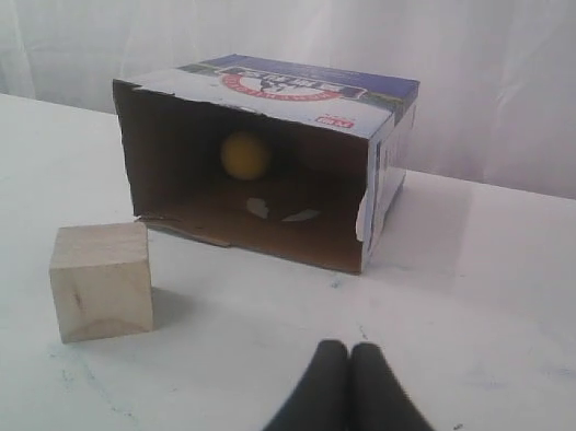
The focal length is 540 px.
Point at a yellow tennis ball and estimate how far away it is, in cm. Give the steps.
Position in the image: (244, 152)
Opposite edges: (220, 156), (269, 156)
Apparent span = 269 - 220 = 49 px
Actual span ~ 5.7 cm
Distance from the camera = focal length * actual span / apparent span = 540 * 5.7 / 49 = 62.8 cm
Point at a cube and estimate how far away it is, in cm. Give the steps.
Position in the image: (99, 272)
Opposite edges: (96, 226), (104, 337)
Apparent span = sqrt((104 - 96)**2 + (337 - 226)**2) = 111 px
Actual span ~ 8.2 cm
Distance from the camera = focal length * actual span / apparent span = 540 * 8.2 / 111 = 39.9 cm
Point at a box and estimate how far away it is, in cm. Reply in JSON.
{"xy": [334, 126], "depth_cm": 44.2}
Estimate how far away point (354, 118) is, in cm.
46.8
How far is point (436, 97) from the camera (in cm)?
74.3
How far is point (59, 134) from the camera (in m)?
0.74
